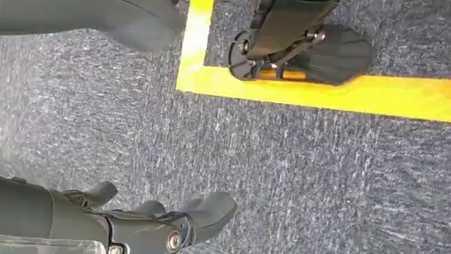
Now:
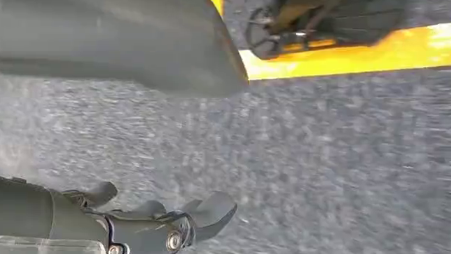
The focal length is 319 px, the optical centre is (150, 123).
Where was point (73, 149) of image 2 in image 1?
[57, 133]
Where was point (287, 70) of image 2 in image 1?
[260, 94]
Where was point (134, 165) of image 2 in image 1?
[111, 158]
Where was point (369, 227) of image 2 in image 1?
[307, 249]
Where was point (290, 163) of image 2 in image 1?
[250, 181]
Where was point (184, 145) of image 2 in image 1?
[159, 147]
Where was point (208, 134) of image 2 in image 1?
[182, 141]
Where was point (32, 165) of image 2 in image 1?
[17, 141]
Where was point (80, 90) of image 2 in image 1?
[69, 77]
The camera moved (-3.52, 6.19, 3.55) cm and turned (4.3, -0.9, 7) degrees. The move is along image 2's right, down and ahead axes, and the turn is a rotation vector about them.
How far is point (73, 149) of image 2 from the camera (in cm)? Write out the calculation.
Same point in image 1: (57, 133)
Lens distortion: small
Without the rotation = (57, 133) rotated by (-4.3, 0.9, -7) degrees = (65, 168)
Parallax in y = 168 - 149 = 19 px
Pixels from centre = 168 - 123 = 45 px
Depth = (focal length * move down - pixels from centre * move ahead) / parallax = (319 * 6.19 - 45 * 3.55) / 19 = (1974.61 - 159.75) / 19 = 1814.86 / 19 = 95.5 cm
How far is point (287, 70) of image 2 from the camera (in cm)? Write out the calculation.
Same point in image 1: (260, 94)
Lens distortion: small
Without the rotation = (260, 94) rotated by (-4.3, 0.9, -7) degrees = (262, 104)
Parallax in y = 104 - 70 = 34 px
Pixels from centre = 104 - 123 = -19 px
Depth = (focal length * move down - pixels from centre * move ahead) / parallax = (319 * 6.19 - (-19) * 3.55) / 34 = (1974.61 - (-67.45)) / 34 = 2042.06 / 34 = 60.1 cm
